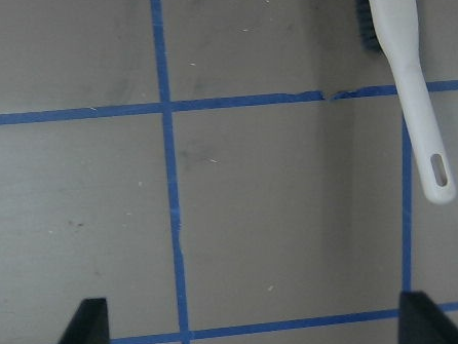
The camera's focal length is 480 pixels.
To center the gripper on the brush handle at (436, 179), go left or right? right
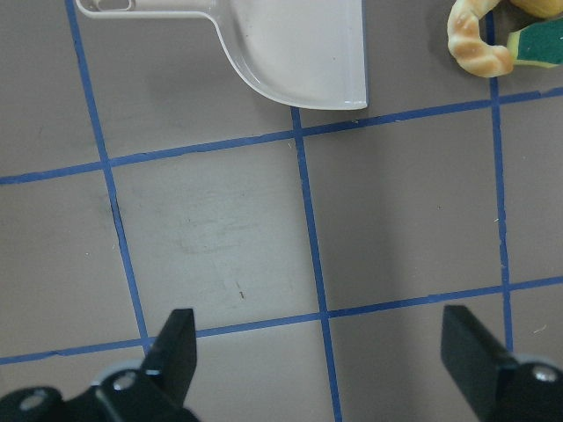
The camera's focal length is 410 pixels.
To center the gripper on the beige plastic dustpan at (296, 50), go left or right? left
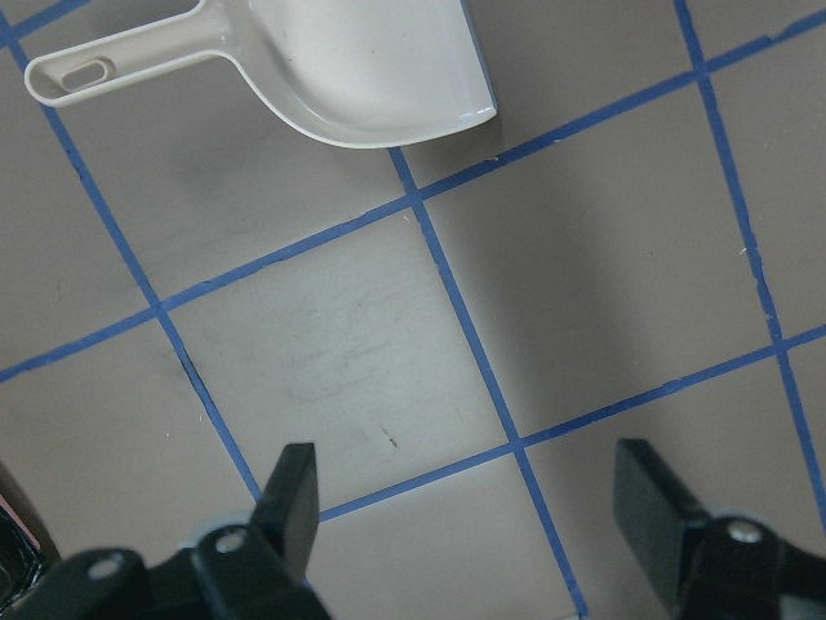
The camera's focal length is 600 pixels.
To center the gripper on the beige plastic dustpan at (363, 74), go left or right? left
